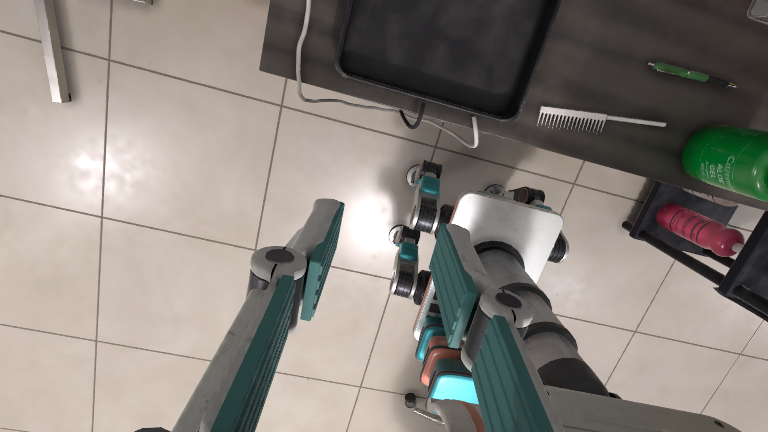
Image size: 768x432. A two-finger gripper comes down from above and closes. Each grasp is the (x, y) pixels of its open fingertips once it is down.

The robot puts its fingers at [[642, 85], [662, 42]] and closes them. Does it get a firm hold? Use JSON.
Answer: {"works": false, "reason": "off_balance"}

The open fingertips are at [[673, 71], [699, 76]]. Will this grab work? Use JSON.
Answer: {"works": false, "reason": "too_narrow"}

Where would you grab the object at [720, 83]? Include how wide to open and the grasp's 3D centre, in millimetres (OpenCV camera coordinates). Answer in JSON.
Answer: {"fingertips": [[686, 87], [697, 62]], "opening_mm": 34, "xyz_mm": [428, -196, 562]}

